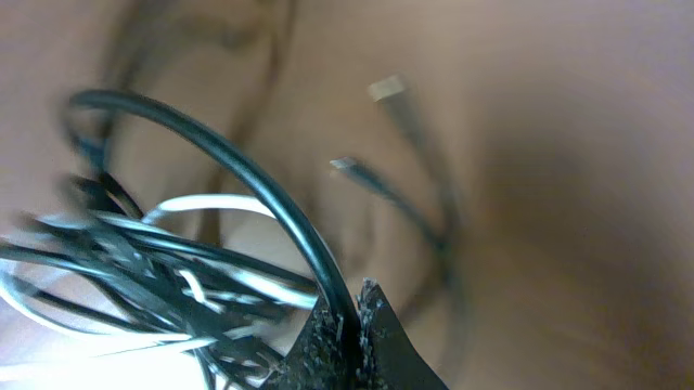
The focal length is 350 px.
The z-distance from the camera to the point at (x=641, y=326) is 0.213 m.
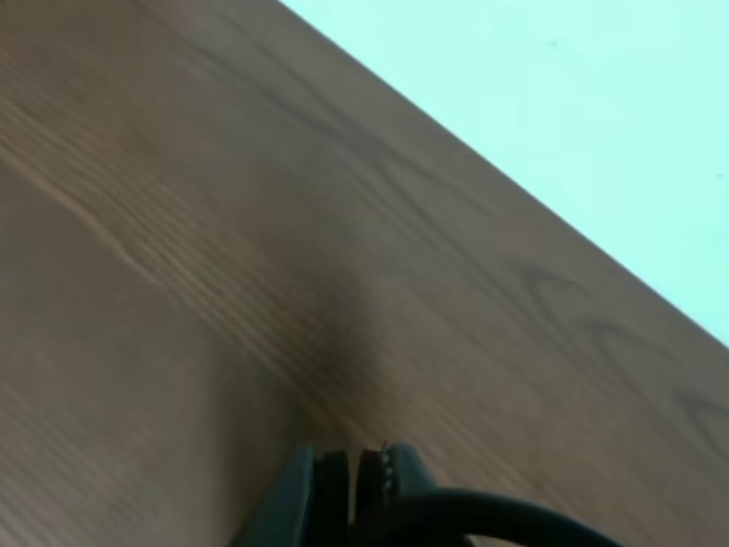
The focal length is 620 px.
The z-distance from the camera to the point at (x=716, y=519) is 0.543 m.
